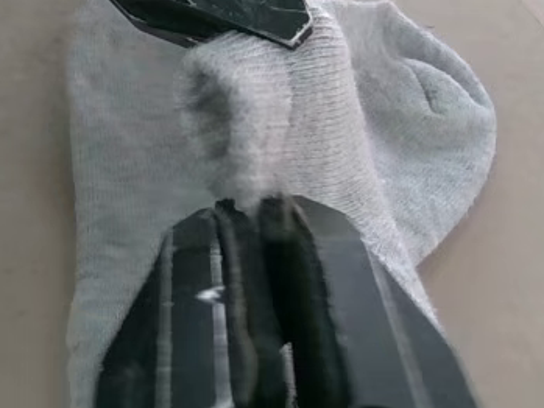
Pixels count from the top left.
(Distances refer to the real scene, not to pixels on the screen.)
Q: what is distance between pixel [466, 176] and pixel [63, 176]
A: roughly 114 millimeters
Q: Length of the straight line joining pixel [374, 50] and pixel [345, 259]?
A: roughly 136 millimeters
Q: Note to self: check how much farther pixel [63, 176] is from the camera than pixel [197, 27].
A: roughly 65 millimeters
Q: In this photo, does pixel [345, 259] lie less than 60 millimeters from the point the shot was taken from? Answer yes or no.
A: no
Q: What's the camera depth reading for pixel [38, 354]?
A: roughly 138 millimeters
Q: Pixel [374, 50] vs pixel [368, 293], which is nearer the lens?
A: pixel [368, 293]
